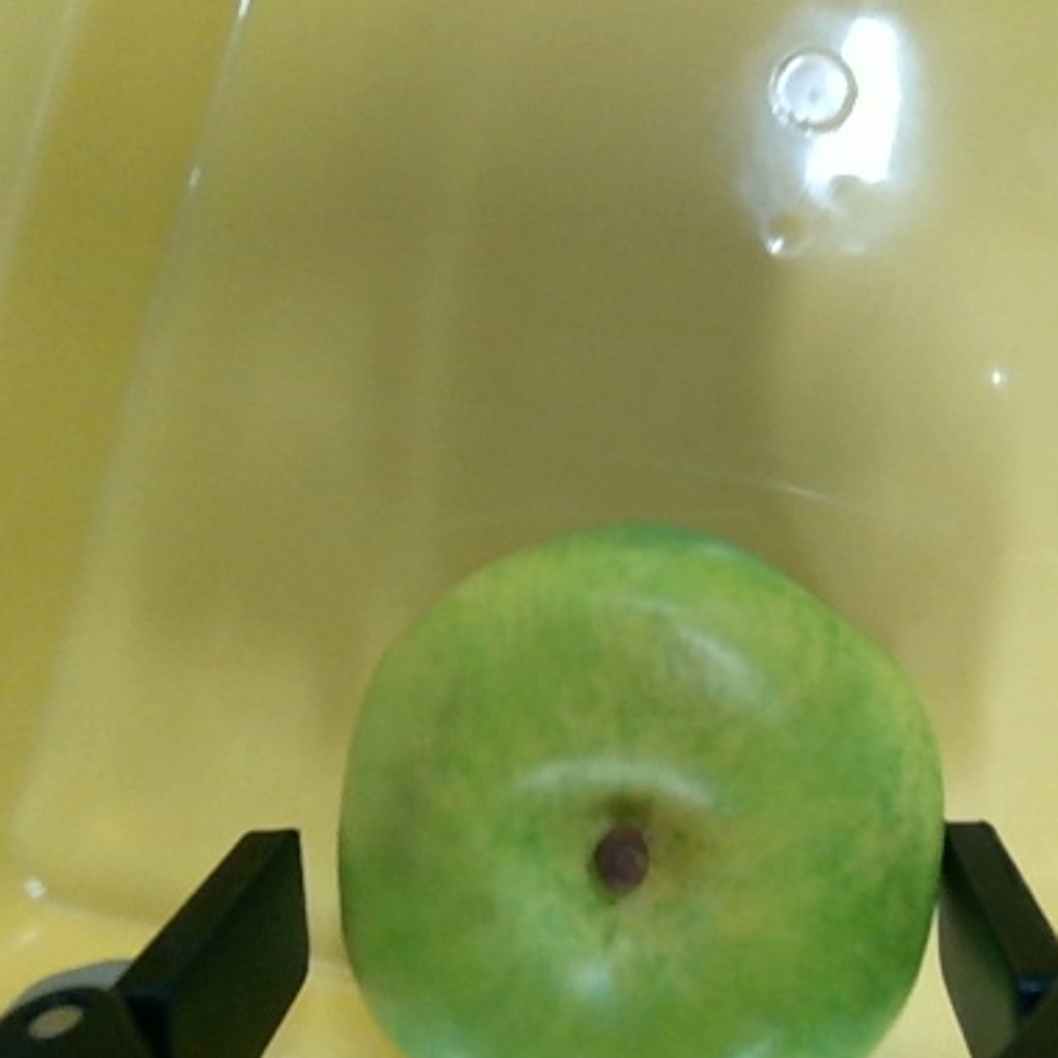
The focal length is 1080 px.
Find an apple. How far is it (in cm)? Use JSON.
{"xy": [645, 803], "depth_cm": 11.7}
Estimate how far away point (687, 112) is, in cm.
19.9
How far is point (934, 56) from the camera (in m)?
0.203
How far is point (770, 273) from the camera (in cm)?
19.7
